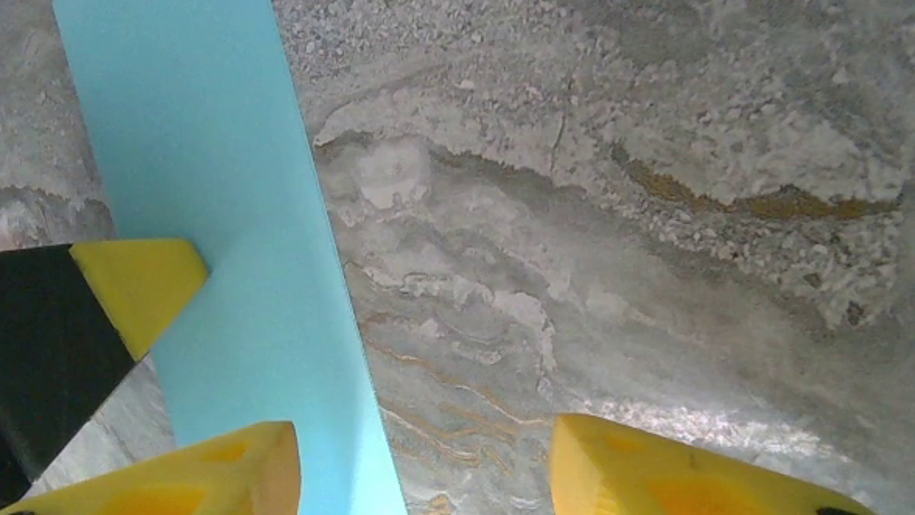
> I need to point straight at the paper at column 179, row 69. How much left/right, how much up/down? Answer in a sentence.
Slide 7.7 centimeters to the left and 3.2 centimeters up.
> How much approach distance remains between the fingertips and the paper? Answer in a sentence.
The paper is 12.7 centimeters ahead.
